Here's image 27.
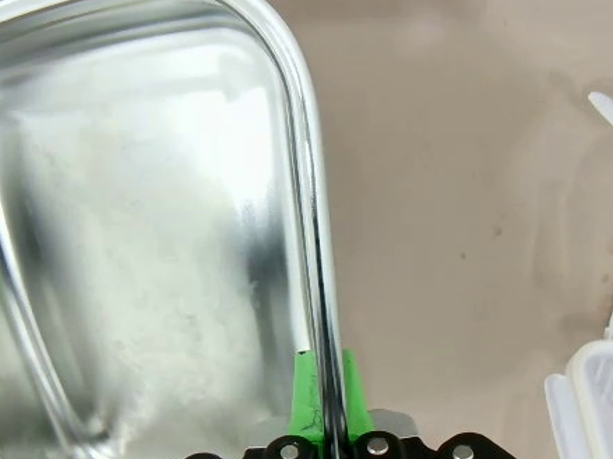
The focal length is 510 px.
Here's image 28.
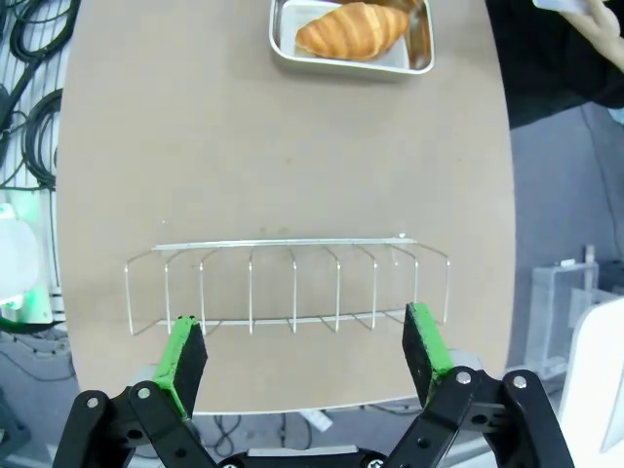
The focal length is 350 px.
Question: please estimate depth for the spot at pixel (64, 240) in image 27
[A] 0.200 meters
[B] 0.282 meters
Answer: B

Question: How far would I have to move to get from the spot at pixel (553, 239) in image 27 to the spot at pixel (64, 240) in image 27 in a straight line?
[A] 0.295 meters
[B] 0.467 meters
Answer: A

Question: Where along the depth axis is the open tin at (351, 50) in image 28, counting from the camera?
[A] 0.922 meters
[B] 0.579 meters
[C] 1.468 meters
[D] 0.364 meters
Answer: D

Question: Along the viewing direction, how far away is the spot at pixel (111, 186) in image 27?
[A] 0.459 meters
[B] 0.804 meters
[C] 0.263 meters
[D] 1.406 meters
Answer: C

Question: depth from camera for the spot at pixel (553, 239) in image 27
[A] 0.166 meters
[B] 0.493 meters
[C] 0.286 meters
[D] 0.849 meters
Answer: C

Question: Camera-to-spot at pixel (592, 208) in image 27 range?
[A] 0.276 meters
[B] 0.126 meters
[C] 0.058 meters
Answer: A

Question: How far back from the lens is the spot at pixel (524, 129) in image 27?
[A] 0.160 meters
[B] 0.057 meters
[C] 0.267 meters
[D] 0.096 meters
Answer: C

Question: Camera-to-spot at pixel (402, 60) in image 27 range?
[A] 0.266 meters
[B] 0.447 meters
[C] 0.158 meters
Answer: A

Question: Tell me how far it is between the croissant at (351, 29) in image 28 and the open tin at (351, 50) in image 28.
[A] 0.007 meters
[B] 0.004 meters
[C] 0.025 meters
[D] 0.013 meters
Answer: C

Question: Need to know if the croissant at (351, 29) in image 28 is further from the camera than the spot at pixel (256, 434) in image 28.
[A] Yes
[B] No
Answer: B

